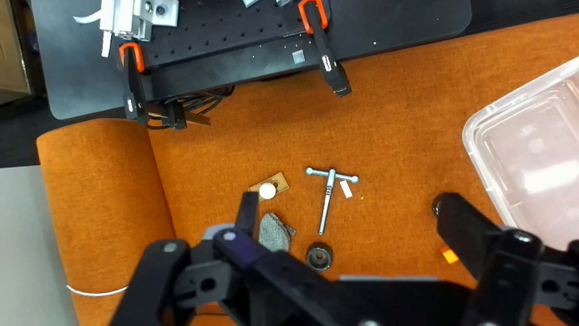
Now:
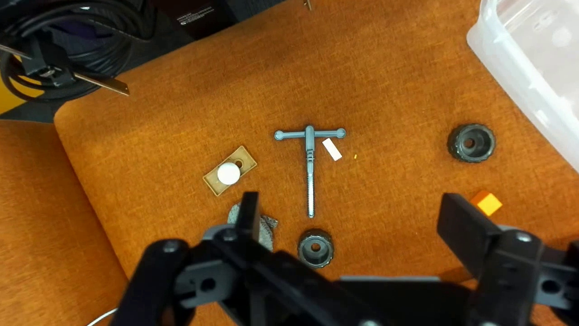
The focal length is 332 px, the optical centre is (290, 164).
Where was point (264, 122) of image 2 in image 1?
[300, 159]
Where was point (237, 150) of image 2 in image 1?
[277, 174]
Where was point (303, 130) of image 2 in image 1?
[327, 171]
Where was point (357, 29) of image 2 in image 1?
[383, 105]
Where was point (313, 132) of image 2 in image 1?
[334, 174]
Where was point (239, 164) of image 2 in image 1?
[275, 184]
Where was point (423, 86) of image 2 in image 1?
[423, 157]
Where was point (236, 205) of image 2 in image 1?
[268, 214]
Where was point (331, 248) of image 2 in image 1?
[330, 259]
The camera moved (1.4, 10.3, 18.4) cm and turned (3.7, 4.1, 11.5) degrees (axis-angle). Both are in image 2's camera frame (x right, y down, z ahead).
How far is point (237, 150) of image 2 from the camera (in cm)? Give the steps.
In image 1: (277, 174)
Lens distortion: small
With the camera's turn undone = (277, 174) rotated by (-3.7, -4.1, -11.5) degrees = (258, 200)
Shift in y = 200 - 150 = 50 px
Pixels from centre = 200 - 164 = 36 px
Depth = (focal length · move down - pixels from centre · move ahead) / shift = (332 · 10.3 - 36 · 18.4) / 50 = (3419.6 - 662.4) / 50 = 2757.2 / 50 = 55.1 cm
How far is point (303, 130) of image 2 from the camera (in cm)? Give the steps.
In image 1: (327, 171)
Lens distortion: small
With the camera's turn undone = (327, 171) rotated by (-3.7, -4.1, -11.5) degrees = (306, 187)
Shift in y = 187 - 130 = 57 px
Pixels from centre = 187 - 164 = 23 px
Depth = (focal length · move down - pixels from centre · move ahead) / shift = (332 · 10.3 - 23 · 18.4) / 57 = (3419.6 - 423.2) / 57 = 2996.4 / 57 = 52.6 cm
